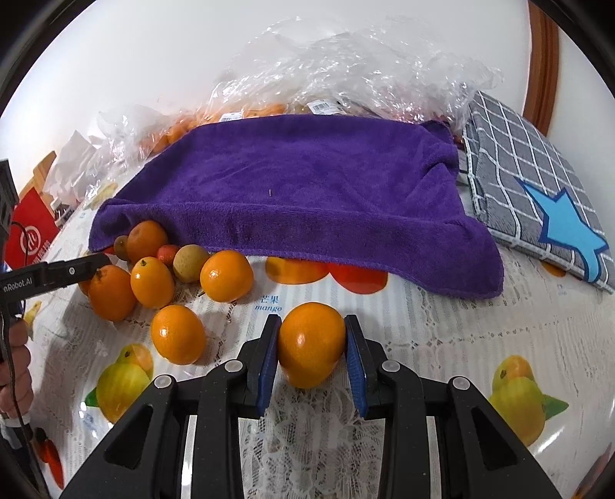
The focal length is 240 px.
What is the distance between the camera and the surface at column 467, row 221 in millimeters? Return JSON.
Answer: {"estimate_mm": 122}
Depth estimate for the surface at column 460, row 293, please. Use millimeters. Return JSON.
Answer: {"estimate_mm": 130}
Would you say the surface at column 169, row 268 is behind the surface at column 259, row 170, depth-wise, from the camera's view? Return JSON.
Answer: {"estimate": false}
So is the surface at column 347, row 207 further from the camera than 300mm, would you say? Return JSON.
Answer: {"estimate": false}
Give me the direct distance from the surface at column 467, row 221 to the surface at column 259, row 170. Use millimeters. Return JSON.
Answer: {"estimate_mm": 206}
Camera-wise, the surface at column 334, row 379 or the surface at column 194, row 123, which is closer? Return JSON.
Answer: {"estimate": "surface at column 334, row 379"}
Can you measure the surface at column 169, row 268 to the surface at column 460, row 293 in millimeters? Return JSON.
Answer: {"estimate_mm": 201}
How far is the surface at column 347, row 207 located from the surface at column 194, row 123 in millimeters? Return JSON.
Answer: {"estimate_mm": 384}
